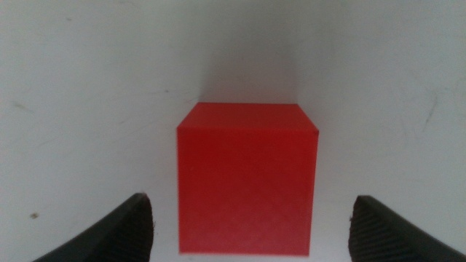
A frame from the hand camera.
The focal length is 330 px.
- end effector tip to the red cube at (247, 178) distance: 2 cm.
